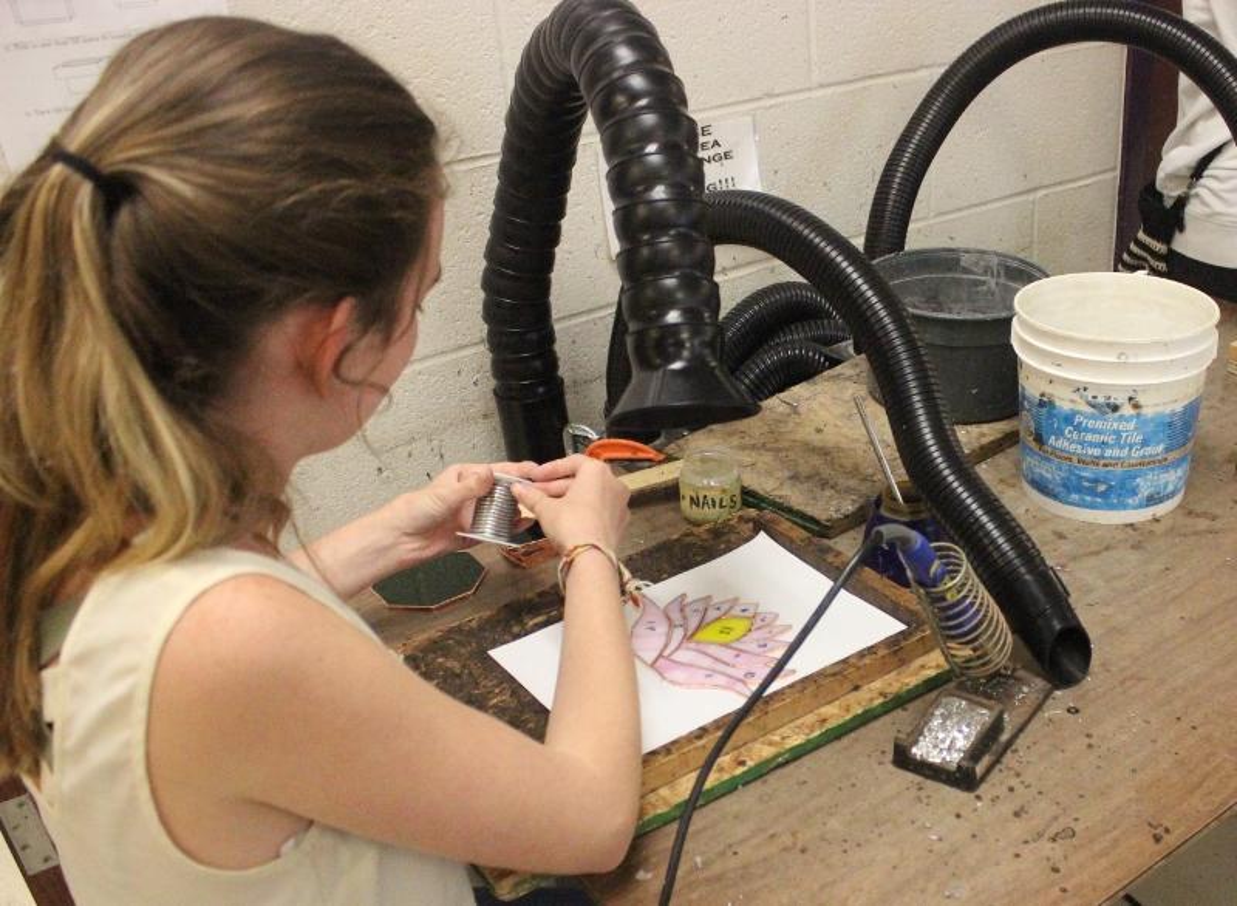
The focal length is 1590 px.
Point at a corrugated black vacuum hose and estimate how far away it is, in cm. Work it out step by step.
Position in the image: (917, 424)
Edge pixels: (755, 192), (1084, 674)
Apparent size = √((1084 − 755)² + (674 − 192)²) = 584 px
Physical size ≈ 47.2 cm
Depth = focal length × physical size ÷ apparent size = 1590 × 47.2 ÷ 584 = 128.5 cm
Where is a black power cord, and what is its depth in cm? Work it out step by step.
Position in the image: (747, 708)
Edge pixels: (657, 900), (877, 529)
Apparent size = √((877 − 657)² + (900 − 529)²) = 431 px
Physical size ≈ 29.7 cm
Depth = focal length × physical size ÷ apparent size = 1590 × 29.7 ÷ 431 = 109.6 cm
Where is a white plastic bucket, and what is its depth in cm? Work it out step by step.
Position in the image: (1110, 391)
Edge pixels: (1098, 521), (1120, 274)
Apparent size = √((1120 − 1098)² + (521 − 274)²) = 248 px
Physical size ≈ 20.5 cm
Depth = focal length × physical size ÷ apparent size = 1590 × 20.5 ÷ 248 = 131.4 cm
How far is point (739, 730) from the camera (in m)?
1.113
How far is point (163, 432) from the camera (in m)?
0.920
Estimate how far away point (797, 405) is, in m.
1.571
